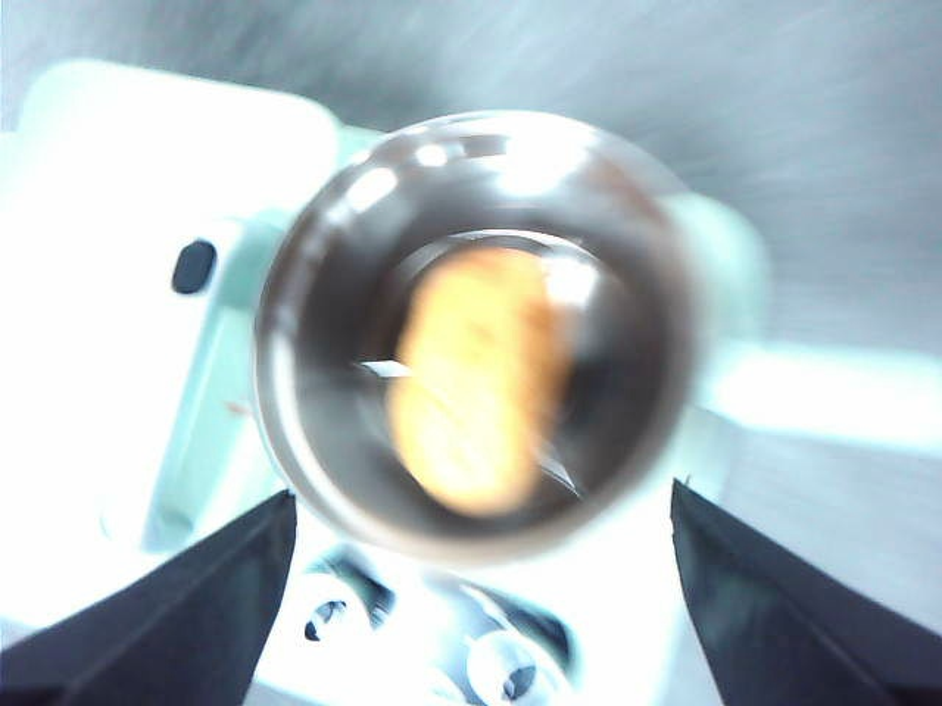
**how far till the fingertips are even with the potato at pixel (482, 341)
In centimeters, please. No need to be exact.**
10 centimeters.

